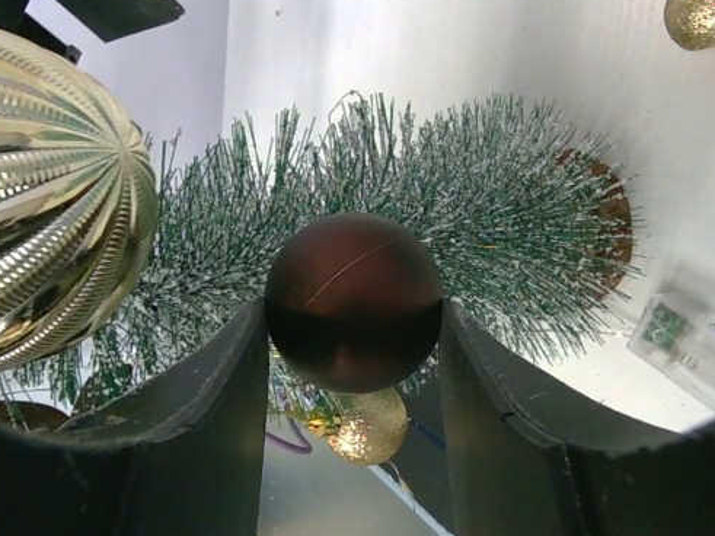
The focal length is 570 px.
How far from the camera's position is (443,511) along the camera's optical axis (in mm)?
427

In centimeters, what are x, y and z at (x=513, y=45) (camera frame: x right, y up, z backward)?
(9.9, 14.1, -35.5)

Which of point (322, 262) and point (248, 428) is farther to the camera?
point (322, 262)

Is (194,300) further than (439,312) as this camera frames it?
Yes

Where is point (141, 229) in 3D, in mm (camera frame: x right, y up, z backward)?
(-50, 9, -131)

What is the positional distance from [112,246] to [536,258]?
18.6 cm

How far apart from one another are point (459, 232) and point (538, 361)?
0.150 metres

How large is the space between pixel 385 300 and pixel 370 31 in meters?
0.404

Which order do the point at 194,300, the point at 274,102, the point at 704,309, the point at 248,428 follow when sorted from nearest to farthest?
the point at 248,428
the point at 194,300
the point at 704,309
the point at 274,102

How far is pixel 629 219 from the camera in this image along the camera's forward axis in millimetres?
294

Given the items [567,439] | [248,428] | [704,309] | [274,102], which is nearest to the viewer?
[567,439]

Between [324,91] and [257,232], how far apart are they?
0.383m

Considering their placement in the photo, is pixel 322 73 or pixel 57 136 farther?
pixel 322 73

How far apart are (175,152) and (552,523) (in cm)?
81.0

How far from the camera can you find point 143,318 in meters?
0.192

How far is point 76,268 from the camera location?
11.7 cm

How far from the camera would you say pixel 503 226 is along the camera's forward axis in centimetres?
24.8

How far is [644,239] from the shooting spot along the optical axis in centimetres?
29.1

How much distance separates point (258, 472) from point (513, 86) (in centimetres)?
30.8

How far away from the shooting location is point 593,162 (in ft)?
1.020

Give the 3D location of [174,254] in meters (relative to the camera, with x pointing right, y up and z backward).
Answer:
(-0.062, 0.005, -0.191)

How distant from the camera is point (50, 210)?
0.361ft

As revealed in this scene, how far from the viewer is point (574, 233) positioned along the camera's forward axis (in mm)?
257
